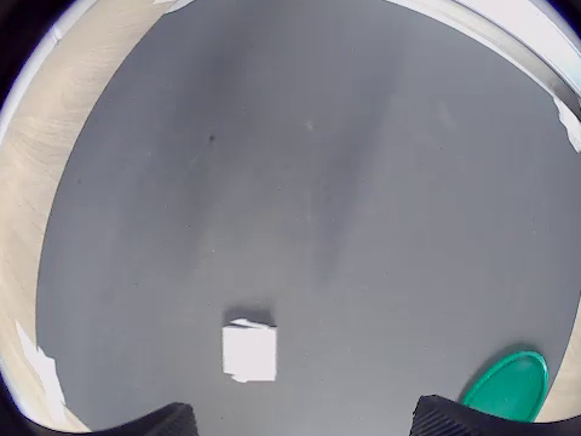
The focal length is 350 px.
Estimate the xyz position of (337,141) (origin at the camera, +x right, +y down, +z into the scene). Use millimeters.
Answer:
(23, -39, 169)

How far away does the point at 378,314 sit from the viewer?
0.500ft

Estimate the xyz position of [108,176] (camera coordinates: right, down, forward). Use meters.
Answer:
(-0.111, -0.027, 0.171)

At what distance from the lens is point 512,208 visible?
6.30 inches

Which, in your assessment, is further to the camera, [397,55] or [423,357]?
[397,55]

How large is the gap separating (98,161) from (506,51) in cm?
33.2

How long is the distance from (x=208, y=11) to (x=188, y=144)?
0.126m

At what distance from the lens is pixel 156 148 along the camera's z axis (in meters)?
0.173

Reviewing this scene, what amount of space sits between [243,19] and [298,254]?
16.6 cm

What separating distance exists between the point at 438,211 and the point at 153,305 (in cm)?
15.3

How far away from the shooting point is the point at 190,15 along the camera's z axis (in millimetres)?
197

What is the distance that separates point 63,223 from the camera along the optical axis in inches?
6.60

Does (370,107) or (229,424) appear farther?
(370,107)

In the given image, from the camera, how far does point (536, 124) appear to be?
17.2cm

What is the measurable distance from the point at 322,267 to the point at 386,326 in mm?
42

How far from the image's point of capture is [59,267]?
0.162 meters

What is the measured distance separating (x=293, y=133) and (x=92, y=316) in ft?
0.513

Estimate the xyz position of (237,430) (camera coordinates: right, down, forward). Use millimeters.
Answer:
(-30, 109, 142)

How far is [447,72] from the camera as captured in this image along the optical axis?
178 mm

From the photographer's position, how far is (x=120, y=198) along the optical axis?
16.8 centimetres
